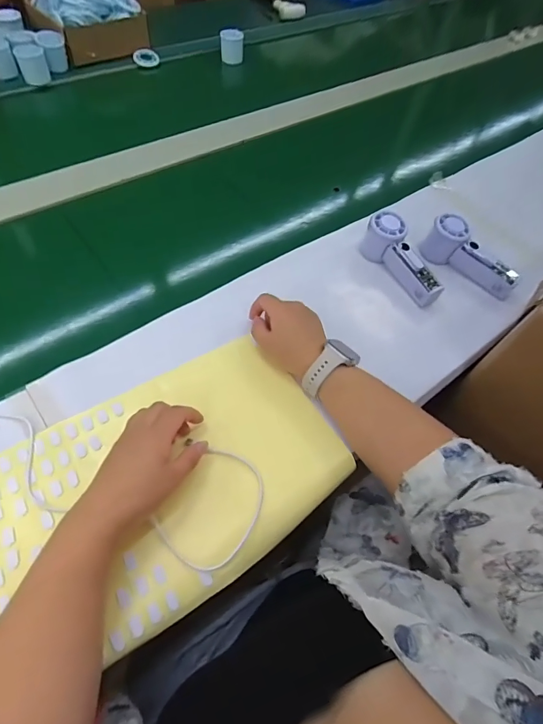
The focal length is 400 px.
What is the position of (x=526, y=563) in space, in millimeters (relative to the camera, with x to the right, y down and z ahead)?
(175, 139, 276)

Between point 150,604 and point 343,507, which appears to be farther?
point 343,507

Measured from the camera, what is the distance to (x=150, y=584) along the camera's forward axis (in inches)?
14.47

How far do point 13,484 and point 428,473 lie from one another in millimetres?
409

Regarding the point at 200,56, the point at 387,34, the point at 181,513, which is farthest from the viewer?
the point at 387,34

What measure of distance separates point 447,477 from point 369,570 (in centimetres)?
11.1

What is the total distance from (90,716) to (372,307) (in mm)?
562

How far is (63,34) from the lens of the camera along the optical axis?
2.825ft

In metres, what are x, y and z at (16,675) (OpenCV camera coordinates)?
(-0.173, 0.213, 0.273)

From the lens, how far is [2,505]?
39.4 cm

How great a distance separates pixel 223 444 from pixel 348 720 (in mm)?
267

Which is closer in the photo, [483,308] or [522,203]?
[483,308]

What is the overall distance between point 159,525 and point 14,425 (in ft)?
0.678

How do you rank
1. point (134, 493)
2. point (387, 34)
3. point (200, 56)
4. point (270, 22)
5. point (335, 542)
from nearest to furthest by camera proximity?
point (134, 493)
point (335, 542)
point (200, 56)
point (270, 22)
point (387, 34)

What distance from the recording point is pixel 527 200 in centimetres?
105.6

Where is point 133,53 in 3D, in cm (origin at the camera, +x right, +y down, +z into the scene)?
(-32.6, -73.0, 95.0)

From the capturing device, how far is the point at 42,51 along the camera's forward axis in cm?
84.4

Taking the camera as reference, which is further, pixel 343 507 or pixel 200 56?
pixel 200 56

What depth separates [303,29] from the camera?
1.184m

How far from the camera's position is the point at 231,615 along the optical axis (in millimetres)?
483

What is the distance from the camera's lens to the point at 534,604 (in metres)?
0.248

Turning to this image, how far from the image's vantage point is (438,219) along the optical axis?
61.6 cm

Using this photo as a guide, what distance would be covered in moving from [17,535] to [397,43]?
2.133m
